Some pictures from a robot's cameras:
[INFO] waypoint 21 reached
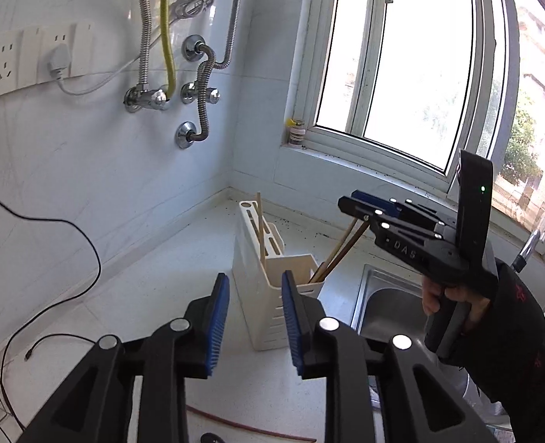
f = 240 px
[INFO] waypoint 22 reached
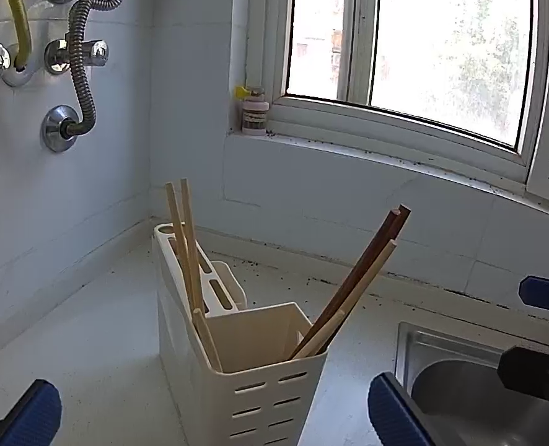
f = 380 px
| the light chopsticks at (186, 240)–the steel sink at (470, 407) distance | 544 mm |
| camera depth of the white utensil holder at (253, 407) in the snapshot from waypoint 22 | 217 mm |
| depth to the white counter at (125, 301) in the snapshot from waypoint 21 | 381 mm |
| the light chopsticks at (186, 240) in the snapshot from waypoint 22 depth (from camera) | 222 mm |
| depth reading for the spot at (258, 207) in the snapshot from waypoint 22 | 644 mm |
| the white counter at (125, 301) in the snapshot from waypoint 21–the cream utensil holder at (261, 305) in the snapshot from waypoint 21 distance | 284 mm |
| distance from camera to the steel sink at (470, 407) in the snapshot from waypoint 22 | 504 mm |
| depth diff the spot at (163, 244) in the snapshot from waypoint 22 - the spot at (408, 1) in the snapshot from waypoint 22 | -235 mm |
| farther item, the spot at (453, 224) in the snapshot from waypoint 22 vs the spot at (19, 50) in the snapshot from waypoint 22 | the spot at (453, 224) in the snapshot from waypoint 22 |
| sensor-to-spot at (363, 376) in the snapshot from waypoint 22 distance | 436 mm |
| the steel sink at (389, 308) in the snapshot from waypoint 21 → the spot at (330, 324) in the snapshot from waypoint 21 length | 619 mm |
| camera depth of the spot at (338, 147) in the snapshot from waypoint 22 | 605 mm |
